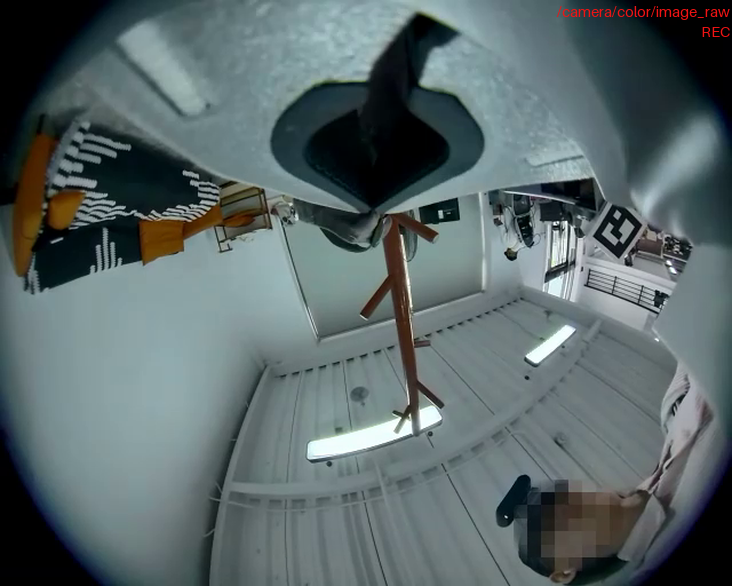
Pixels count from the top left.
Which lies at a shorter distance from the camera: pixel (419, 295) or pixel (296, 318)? pixel (296, 318)
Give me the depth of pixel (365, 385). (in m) approximately 2.20 meters
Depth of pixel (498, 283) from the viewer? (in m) approximately 3.15 meters
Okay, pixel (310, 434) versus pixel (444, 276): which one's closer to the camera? pixel (310, 434)
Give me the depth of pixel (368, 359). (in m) approximately 2.67 meters
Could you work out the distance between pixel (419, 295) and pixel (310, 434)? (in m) approximately 2.63 meters
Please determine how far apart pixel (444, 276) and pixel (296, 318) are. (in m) approximately 2.62 meters
